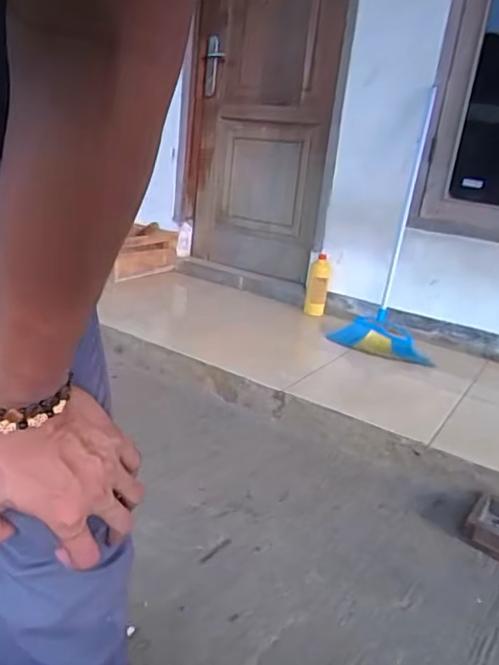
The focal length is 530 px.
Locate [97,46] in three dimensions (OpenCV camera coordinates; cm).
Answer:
(-5.7, -10.6, 19.8)

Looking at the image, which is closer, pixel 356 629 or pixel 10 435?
pixel 10 435

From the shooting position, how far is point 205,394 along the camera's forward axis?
1.59 m

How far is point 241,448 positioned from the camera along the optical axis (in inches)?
56.17

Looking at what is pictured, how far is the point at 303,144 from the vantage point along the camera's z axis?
226.3cm

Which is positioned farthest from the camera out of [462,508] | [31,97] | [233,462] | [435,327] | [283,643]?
[435,327]

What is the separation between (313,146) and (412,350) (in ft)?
3.13

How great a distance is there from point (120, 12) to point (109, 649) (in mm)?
473

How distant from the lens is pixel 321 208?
216.9 cm

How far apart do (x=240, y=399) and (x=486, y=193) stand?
61.98 inches

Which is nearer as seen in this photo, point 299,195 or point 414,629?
point 414,629

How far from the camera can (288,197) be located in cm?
235.6

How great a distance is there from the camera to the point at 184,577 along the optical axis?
0.95 m

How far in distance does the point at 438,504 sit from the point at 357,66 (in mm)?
1562

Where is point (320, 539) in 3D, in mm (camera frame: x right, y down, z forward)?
(143, 418, 1075)

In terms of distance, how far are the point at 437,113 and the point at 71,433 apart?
5.766 feet

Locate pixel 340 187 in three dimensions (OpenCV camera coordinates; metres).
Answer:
(0.355, -0.567, 2.078)

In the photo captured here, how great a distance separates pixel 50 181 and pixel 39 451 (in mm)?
198

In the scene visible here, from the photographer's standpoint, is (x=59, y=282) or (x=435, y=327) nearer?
(x=59, y=282)

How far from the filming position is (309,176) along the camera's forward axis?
2249 mm

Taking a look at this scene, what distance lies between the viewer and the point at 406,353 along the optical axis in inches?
73.08

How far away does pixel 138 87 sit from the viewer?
0.684 feet

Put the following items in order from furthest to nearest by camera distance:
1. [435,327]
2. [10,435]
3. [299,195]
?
[299,195] → [435,327] → [10,435]
